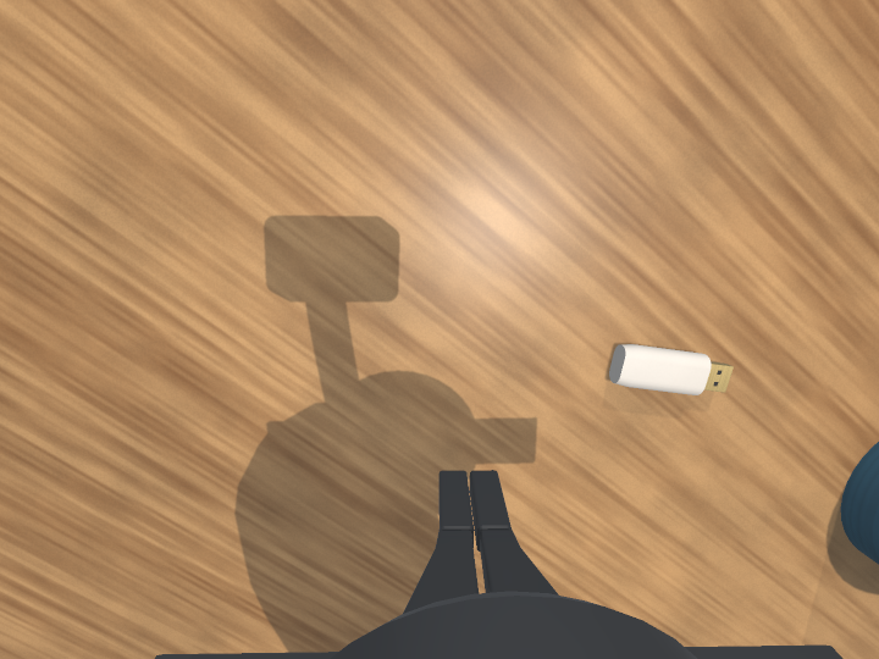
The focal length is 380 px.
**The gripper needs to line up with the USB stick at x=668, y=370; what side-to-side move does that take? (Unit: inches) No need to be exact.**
3 inches to the right.

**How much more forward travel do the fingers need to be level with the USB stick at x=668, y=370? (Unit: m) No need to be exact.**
0.05 meters.

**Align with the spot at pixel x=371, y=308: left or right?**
Left.

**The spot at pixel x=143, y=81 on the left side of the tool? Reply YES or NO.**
YES.

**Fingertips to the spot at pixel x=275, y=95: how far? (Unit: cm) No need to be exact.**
15 centimeters.

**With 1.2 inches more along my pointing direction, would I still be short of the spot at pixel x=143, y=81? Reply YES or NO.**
YES.

